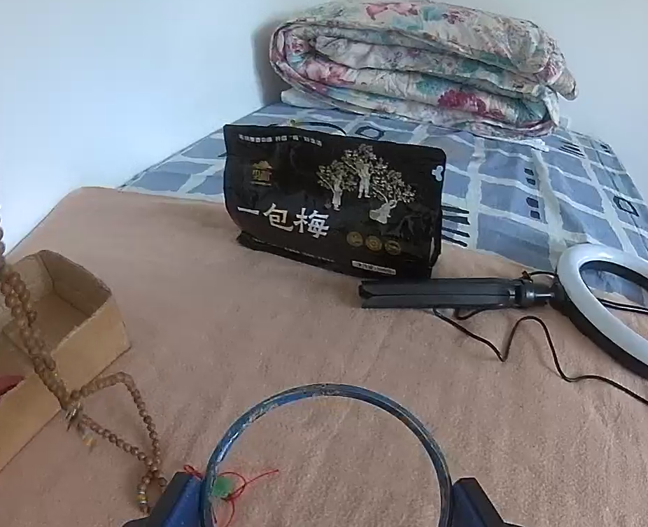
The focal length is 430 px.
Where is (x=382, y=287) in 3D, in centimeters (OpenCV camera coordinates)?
(5.6, 2.3, 41.2)

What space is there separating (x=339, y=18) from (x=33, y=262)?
2.834ft

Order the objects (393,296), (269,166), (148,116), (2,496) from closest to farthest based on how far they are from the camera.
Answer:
(2,496) → (393,296) → (269,166) → (148,116)

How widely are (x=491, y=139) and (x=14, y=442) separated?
1.071 meters

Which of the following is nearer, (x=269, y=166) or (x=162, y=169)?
(x=269, y=166)

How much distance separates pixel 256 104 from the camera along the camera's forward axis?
3.710ft

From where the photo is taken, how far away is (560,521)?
23.5 centimetres

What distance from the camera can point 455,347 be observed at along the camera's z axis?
382mm

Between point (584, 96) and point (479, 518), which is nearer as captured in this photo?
point (479, 518)

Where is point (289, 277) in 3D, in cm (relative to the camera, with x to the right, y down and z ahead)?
(-3.7, 1.5, 46.3)

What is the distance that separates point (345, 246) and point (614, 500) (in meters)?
0.348

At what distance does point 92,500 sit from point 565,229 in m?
0.721

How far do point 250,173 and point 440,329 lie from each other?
258 mm

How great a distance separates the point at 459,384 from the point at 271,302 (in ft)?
0.648

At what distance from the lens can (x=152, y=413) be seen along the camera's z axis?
31.4 cm

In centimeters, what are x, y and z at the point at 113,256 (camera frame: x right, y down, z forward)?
(-26.5, -2.0, 50.2)

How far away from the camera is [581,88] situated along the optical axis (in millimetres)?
1187

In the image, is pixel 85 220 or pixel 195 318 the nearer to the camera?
pixel 195 318

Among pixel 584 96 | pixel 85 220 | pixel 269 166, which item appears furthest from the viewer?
pixel 584 96

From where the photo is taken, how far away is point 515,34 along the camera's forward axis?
818 millimetres

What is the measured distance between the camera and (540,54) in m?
0.800

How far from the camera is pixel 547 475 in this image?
0.269 meters

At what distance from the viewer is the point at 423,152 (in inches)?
14.73
